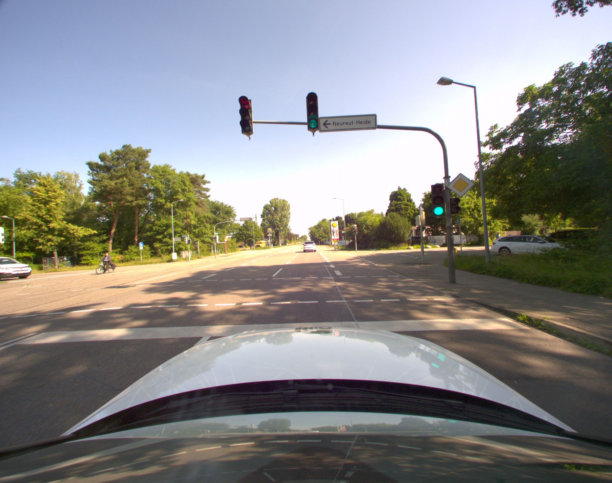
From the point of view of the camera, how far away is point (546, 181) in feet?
41.3

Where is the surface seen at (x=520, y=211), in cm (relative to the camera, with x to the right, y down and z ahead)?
(1382, -184, 1502)

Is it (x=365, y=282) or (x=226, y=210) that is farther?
(x=226, y=210)

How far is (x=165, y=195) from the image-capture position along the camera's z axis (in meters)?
35.7

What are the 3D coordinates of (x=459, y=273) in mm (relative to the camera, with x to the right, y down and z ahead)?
(6630, 1451, 10203)

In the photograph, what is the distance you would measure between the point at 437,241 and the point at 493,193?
15721mm

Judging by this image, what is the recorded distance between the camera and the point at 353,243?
37.3m

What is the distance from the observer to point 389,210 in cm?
3744

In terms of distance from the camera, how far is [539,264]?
8.35 meters

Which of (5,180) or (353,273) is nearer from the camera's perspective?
(353,273)

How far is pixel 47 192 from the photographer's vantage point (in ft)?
85.6

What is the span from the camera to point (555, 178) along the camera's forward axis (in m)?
12.0

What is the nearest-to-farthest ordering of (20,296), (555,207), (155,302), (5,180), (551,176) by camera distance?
(155,302), (20,296), (551,176), (555,207), (5,180)

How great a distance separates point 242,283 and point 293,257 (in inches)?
560

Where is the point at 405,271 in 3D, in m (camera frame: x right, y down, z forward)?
(4.57, 1.50, 11.05)

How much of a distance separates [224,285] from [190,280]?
9.27 ft

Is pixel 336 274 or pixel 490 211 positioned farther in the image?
pixel 490 211

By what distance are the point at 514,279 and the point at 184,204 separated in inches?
1630

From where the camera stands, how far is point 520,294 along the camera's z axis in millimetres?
6038

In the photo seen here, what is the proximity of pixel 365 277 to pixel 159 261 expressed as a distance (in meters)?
31.0

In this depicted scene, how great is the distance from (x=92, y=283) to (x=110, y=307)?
895 centimetres

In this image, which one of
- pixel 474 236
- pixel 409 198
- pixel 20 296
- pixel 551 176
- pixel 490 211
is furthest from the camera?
pixel 409 198

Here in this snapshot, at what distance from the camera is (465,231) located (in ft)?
100
